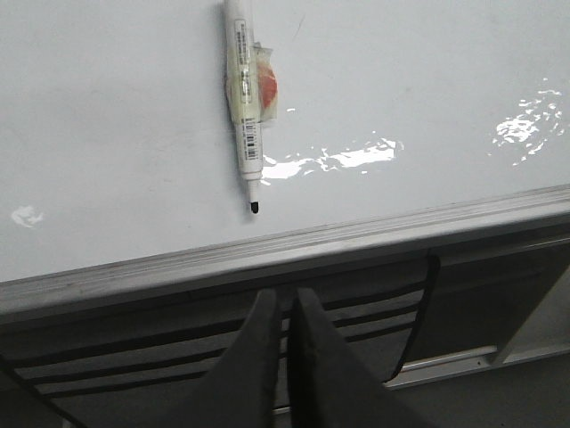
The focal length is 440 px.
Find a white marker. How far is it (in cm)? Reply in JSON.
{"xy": [242, 66], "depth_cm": 24.1}
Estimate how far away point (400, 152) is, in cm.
28.6
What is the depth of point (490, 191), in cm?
29.9
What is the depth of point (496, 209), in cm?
29.9
